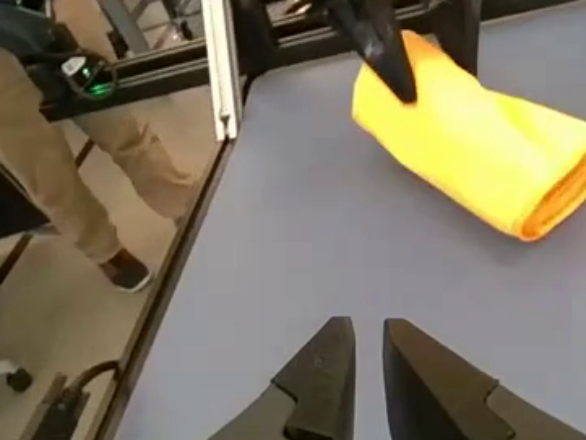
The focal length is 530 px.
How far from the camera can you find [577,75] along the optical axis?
1.209 ft

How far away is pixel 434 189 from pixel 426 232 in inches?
1.50

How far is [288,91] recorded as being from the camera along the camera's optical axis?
1.637 feet

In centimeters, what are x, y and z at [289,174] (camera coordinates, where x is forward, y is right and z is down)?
(40.1, -0.2, -3.4)

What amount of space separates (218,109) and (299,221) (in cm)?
17.1

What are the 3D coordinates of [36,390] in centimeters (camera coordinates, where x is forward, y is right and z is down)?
(154.0, -74.7, 49.8)

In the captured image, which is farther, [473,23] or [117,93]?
[117,93]

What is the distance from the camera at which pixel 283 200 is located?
1.248 feet

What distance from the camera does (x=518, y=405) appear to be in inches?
2.62

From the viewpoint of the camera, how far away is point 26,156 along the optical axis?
118.7cm

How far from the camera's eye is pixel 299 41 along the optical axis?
52.9 cm

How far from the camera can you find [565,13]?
434mm

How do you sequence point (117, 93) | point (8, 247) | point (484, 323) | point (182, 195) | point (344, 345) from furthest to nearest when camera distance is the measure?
point (8, 247) > point (182, 195) > point (117, 93) > point (484, 323) > point (344, 345)

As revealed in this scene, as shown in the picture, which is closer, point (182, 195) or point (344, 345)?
point (344, 345)

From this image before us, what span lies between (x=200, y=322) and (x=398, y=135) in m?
0.163

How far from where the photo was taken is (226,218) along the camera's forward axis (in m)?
0.389

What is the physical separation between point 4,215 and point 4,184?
5.88 inches

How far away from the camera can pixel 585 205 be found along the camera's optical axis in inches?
11.16

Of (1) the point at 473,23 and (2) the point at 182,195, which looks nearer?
(1) the point at 473,23

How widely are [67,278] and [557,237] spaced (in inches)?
74.14

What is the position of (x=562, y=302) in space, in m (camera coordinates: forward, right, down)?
(0.246, 0.130, 0.040)

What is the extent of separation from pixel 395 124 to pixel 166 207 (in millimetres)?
1371

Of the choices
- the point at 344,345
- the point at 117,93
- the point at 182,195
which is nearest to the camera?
the point at 344,345
